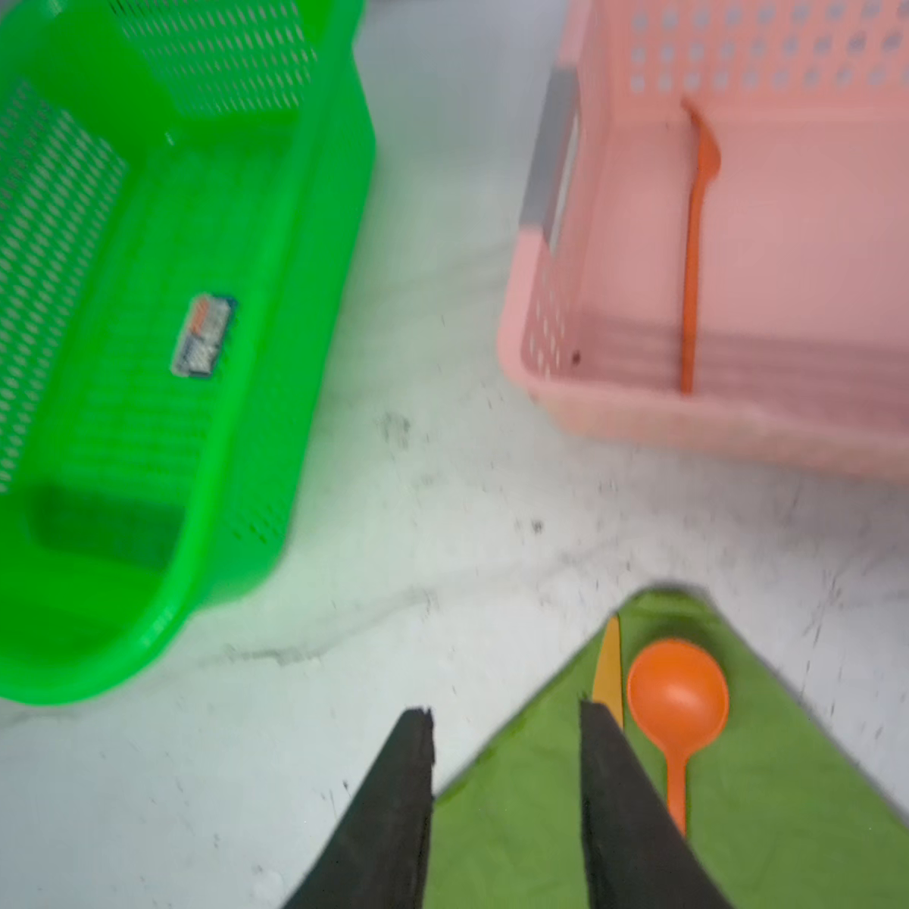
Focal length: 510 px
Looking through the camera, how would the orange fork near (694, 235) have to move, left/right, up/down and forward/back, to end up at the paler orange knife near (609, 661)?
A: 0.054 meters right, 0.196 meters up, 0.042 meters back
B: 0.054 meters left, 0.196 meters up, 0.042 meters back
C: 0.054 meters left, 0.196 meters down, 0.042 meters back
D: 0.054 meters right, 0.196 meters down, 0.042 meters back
C: 0.054 meters left, 0.196 meters down, 0.042 meters back
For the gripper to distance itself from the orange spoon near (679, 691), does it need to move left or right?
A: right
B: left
B: left
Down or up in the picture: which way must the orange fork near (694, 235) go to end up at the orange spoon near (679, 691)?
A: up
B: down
B: down
